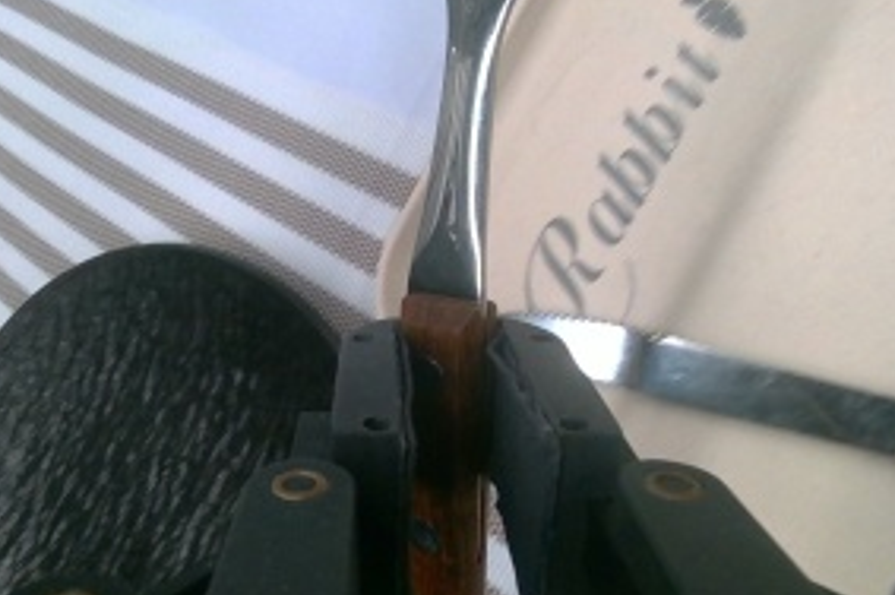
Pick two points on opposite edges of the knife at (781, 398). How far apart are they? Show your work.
Physical span ≈ 1.4 cm
Edge pixels: (774, 425), (789, 370)
Span in pixels = √((789 - 774)² + (425 - 370)²) = 57 px
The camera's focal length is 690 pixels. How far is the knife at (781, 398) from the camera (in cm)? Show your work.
Distance from the camera = focal length · physical span / span in pixels = 690 · 1.4 / 57 = 16.9 cm
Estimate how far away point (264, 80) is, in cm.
25.2
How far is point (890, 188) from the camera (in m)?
0.160
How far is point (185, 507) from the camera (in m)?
0.228
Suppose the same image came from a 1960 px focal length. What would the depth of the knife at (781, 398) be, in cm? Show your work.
Distance from the camera = focal length · physical span / span in pixels = 1960 · 1.4 / 57 = 48.1 cm
